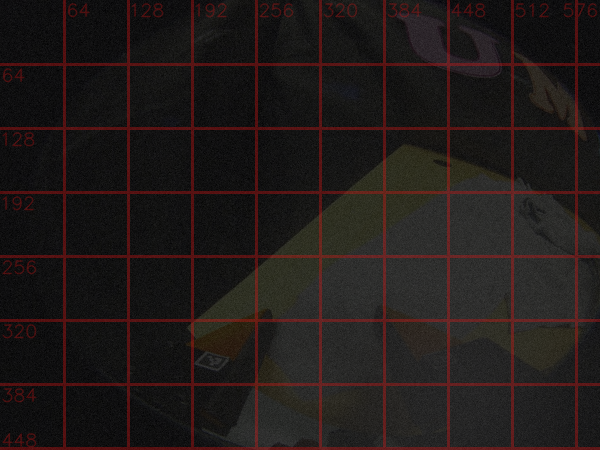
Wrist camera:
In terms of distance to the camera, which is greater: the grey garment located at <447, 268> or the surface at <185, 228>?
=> surface at <185, 228>
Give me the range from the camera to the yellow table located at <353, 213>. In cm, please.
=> 25.4
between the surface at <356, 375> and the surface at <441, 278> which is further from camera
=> surface at <441, 278>
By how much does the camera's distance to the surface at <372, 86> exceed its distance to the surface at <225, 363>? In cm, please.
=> 35.9
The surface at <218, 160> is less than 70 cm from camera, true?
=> Yep
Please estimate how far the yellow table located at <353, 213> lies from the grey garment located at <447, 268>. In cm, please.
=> 14.2
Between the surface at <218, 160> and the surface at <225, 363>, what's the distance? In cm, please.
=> 44.9
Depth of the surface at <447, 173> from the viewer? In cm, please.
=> 35.4
